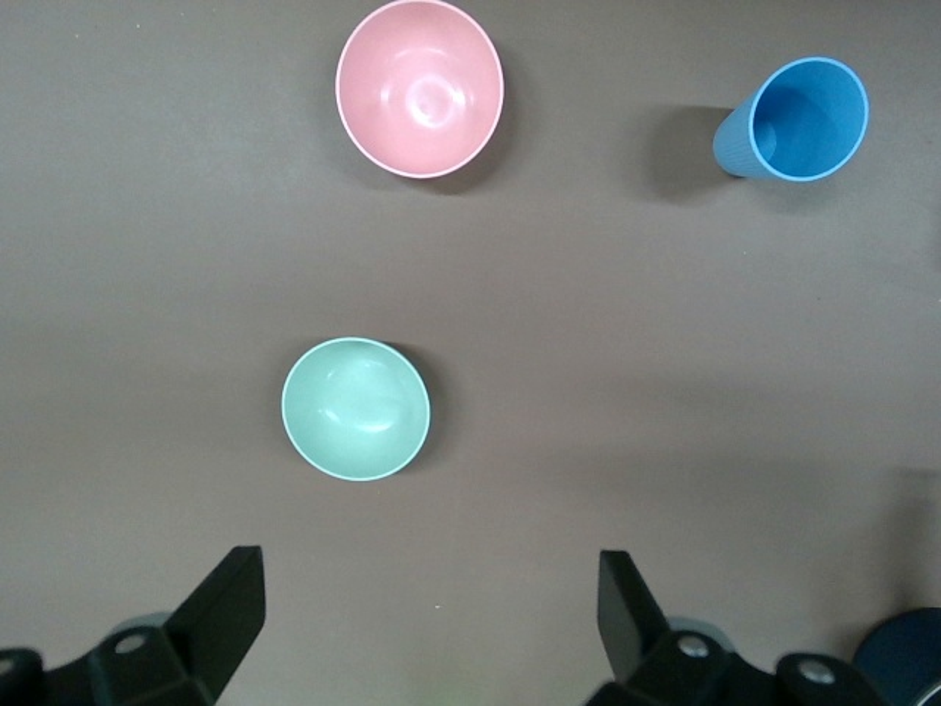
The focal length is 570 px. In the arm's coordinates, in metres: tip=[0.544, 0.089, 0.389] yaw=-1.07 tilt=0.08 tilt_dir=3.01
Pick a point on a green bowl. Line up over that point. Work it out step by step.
Green bowl: at (355, 400)
Where the gripper would land: (478, 343)
Error right in the image ≈ -0.122 m
Error up in the image ≈ -0.056 m
Image right, in the arm's axes = (cos(yaw), sin(yaw)) = (cos(-1.07), sin(-1.07)) = (0.480, -0.877)
Image up, in the arm's axes = (-sin(yaw), cos(yaw)) = (0.877, 0.480)
Move = error right * image right + error up * image up = -0.122 * (0.480, -0.877) + (-0.056) * (0.877, 0.480) = (-0.108, 0.080) m
Goal = tip + move = (0.544, 0.089) + (-0.108, 0.080) = (0.436, 0.169) m
Length of the move = sqrt((-0.108)^2 + 0.080^2) = 0.134 m
Lined up to begin with (within 0.02 m)? 0.134 >= 0.02, so no
